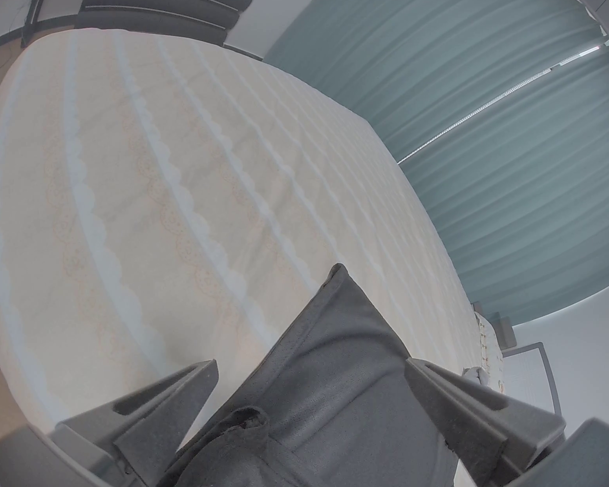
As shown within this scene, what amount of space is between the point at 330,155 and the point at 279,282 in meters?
0.328

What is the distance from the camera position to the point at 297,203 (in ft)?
0.857

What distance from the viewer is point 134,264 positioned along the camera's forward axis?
113mm

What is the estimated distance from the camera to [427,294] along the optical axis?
46.6cm

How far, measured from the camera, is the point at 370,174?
550mm

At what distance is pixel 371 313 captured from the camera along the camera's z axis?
9.59 inches

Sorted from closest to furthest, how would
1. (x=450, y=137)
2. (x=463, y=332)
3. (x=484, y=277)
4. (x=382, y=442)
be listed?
(x=382, y=442) → (x=463, y=332) → (x=450, y=137) → (x=484, y=277)

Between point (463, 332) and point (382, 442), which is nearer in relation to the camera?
point (382, 442)

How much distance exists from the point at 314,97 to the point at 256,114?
40.6cm

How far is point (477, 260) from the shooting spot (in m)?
1.293

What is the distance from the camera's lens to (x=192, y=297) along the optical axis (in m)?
0.131

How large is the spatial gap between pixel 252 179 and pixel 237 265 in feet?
0.357

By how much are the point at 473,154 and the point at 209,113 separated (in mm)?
1638

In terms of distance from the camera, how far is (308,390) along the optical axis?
14.1cm

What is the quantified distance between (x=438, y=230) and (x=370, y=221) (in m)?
1.355

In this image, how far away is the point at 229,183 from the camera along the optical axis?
20.1 centimetres

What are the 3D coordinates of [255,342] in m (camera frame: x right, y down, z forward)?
(-0.039, 0.077, 0.145)

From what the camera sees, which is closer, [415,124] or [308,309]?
[308,309]

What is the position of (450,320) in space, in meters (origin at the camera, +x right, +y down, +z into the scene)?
(0.471, 0.240, 0.536)

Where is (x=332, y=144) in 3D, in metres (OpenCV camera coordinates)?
(0.064, -0.234, 0.457)

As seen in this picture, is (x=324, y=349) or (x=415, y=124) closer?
(x=324, y=349)

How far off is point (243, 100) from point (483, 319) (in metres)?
1.778

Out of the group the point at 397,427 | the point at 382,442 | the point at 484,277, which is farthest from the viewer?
the point at 484,277
